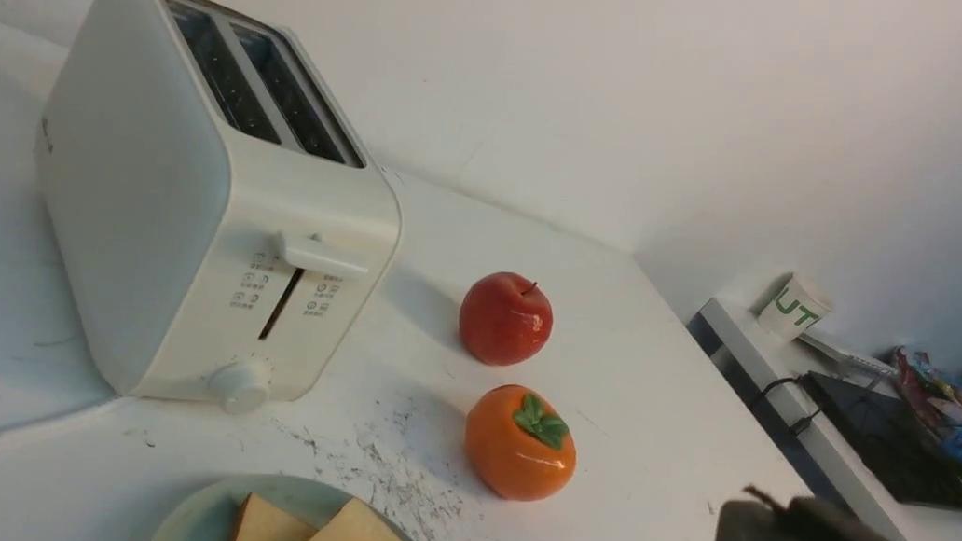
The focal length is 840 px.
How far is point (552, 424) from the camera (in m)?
0.621
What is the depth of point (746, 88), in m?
1.041
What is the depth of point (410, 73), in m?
0.877
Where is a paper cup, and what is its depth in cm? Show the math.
Pixel: (790, 307)
Opposite edges: (774, 335), (814, 288)
Size in pixels = sqrt((814 - 774)**2 + (335 - 288)**2) = 62 px
Real size ~ 9.4 cm
Depth = focal length * real size / size in pixels = 840 * 9.4 / 62 = 127.4 cm
